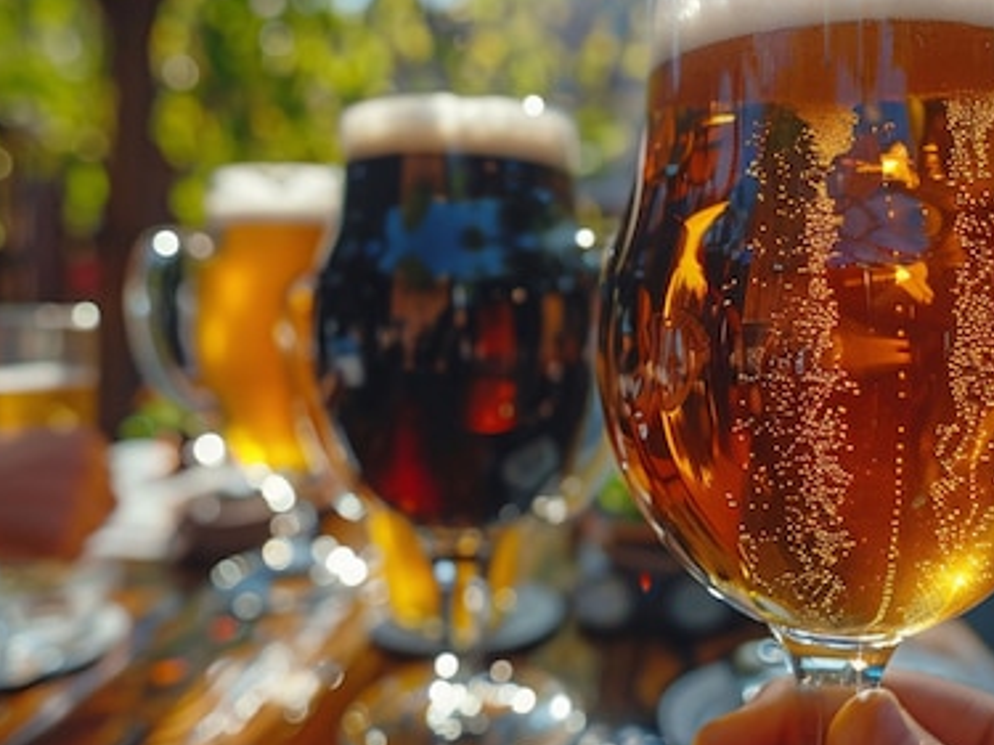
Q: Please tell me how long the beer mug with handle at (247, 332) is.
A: 146 millimetres
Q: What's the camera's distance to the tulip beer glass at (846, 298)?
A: 229 millimetres
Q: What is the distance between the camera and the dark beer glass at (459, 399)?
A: 326 millimetres
